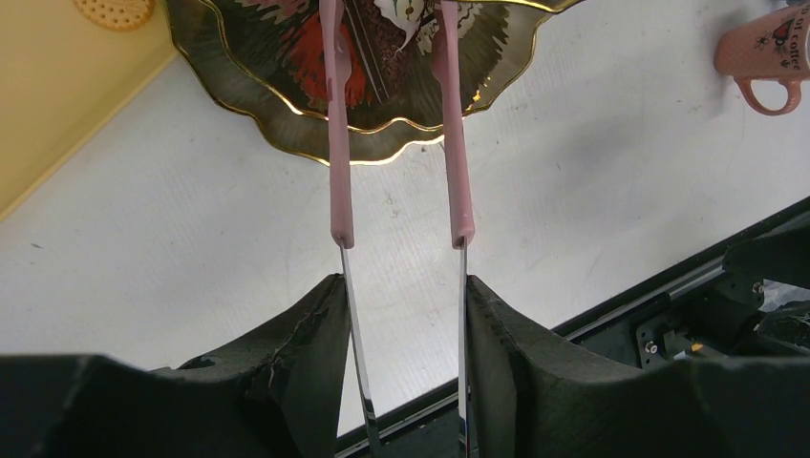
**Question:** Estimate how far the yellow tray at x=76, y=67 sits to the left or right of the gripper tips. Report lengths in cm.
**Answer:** 22.9 cm to the left, approximately.

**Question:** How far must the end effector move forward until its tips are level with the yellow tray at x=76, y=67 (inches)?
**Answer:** 7.3 in or so.

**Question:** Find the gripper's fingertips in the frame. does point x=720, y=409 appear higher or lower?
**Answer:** In the frame, point x=720, y=409 appears lower than the gripper's fingertips.

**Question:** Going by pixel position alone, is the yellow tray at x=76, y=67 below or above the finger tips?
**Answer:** The yellow tray at x=76, y=67 appears above the finger tips in the image.

